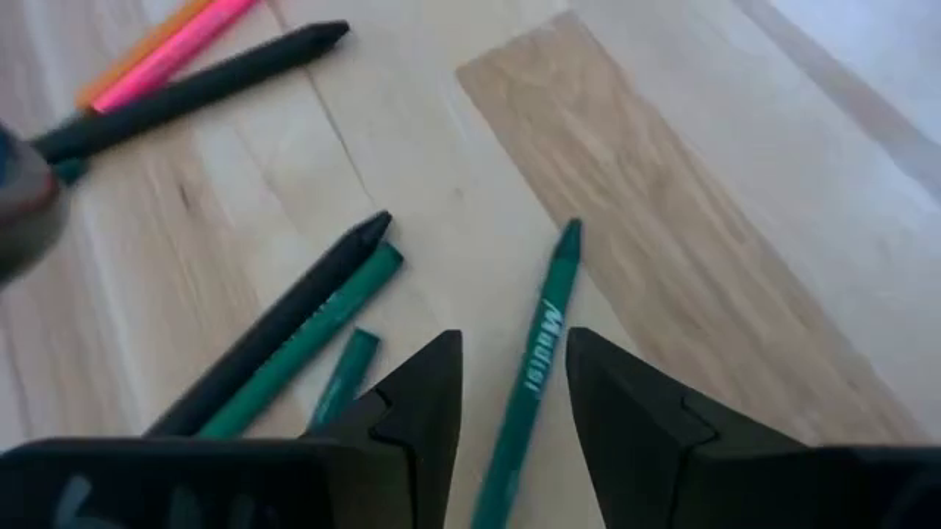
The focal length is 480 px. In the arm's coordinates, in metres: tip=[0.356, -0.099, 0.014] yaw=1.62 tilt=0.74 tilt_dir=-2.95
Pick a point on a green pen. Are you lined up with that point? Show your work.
Green pen: pixel (556, 278)
Where the gripper would land if lowered straight down: (521, 363)
Gap right in the image ~ 0.010 m
Gap up in the image ~ 0.023 m
Image right, in the arm's axes = (cos(yaw), sin(yaw)) = (cos(1.62), sin(1.62)) = (-0.049, 0.999)
Image up, in the arm's axes = (-sin(yaw), cos(yaw)) = (-0.999, -0.049)
Move = gap right * image right + gap up * image up = 0.010 * (-0.049, 0.999) + 0.023 * (-0.999, -0.049) = (-0.023, 0.009) m
Target = tip + move = (0.356, -0.099) + (-0.023, 0.009) = (0.333, -0.090) m
Length of the move = sqrt((-0.023)**2 + 0.009**2) = 0.025 m
Lined up (within 0.02 m)? 0.025 >= 0.02, so no
